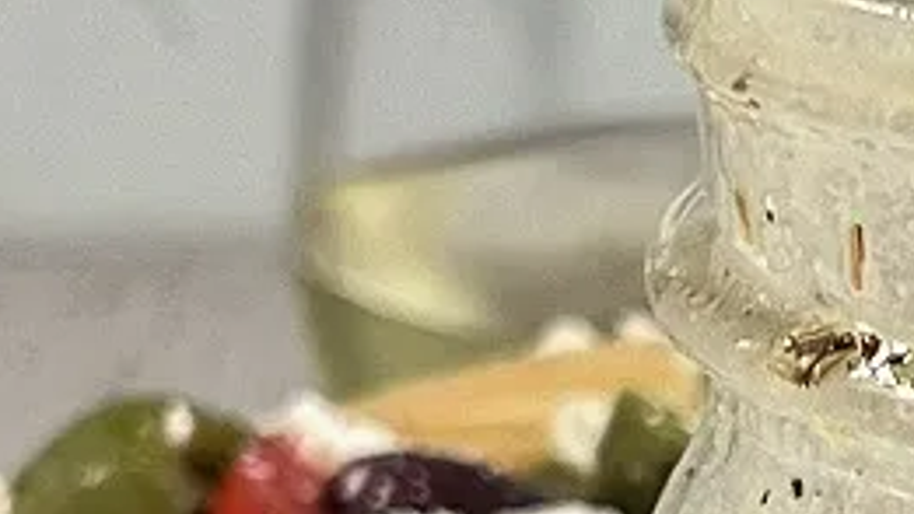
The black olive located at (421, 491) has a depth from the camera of 21 inches.
